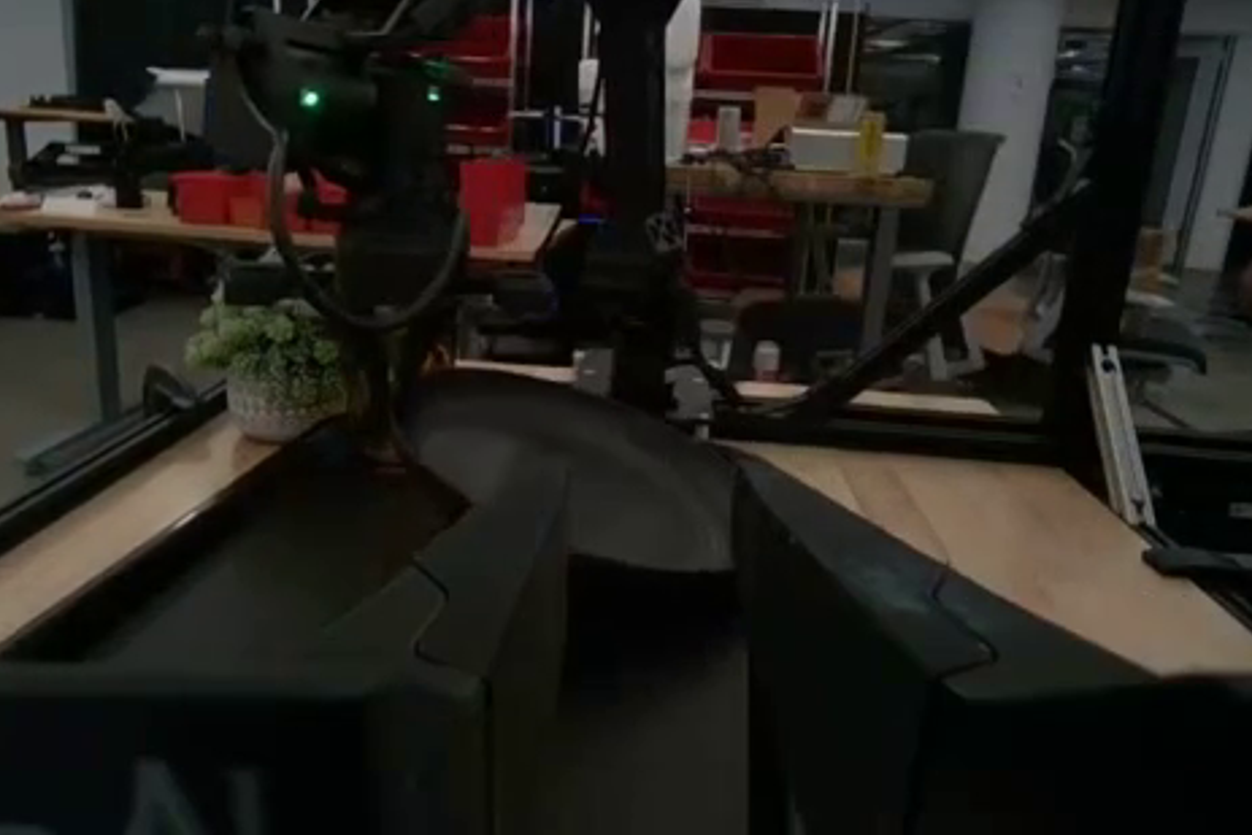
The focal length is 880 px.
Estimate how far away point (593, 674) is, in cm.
45.3
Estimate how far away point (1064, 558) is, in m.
0.581
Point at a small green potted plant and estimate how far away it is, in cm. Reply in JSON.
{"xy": [263, 344], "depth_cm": 67.8}
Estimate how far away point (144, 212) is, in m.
2.742
